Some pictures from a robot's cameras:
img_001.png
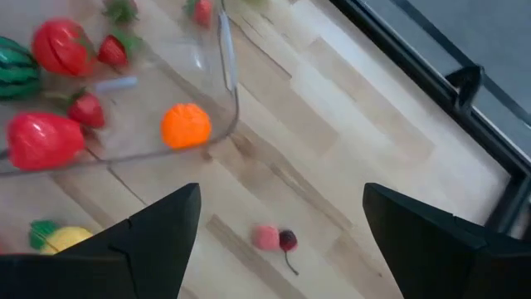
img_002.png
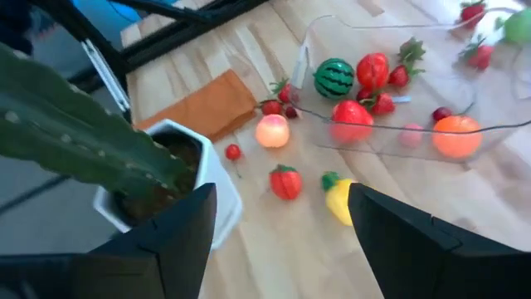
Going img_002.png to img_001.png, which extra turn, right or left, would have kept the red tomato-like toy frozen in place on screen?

Left

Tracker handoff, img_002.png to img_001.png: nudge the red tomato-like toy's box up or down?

Up

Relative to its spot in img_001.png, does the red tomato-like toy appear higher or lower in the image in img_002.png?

Lower

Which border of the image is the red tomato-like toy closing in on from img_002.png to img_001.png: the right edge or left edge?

Left edge

